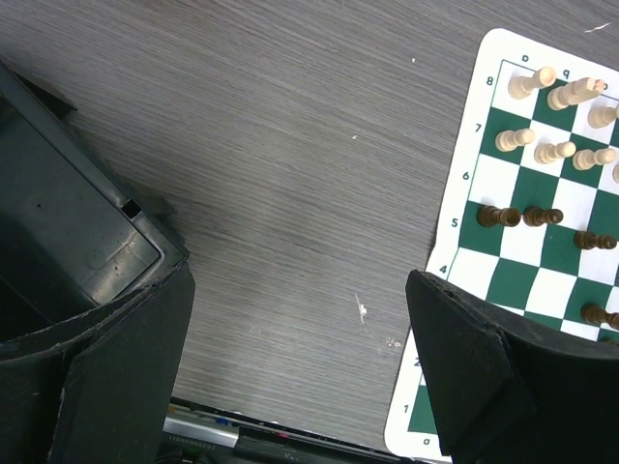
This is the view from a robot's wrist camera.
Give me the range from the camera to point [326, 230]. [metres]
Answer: 0.273 m
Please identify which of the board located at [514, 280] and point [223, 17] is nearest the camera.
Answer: point [223, 17]
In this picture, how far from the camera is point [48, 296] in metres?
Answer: 0.243 m
